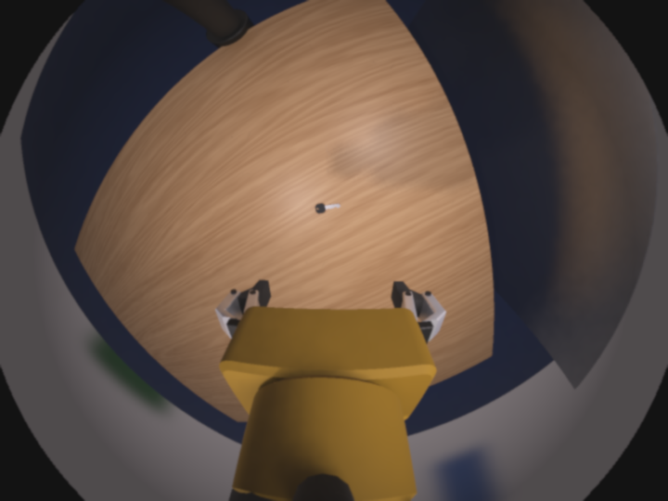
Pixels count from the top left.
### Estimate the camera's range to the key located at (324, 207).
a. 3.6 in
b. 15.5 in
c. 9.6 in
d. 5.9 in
b

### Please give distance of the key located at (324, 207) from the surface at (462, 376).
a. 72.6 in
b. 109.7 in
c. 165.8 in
b

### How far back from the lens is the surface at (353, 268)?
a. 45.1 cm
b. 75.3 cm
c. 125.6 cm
a

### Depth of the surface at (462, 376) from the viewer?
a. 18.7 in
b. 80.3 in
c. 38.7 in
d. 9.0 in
b

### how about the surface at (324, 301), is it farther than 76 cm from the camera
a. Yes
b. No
b

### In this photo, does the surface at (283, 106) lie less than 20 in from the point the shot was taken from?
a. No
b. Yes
b

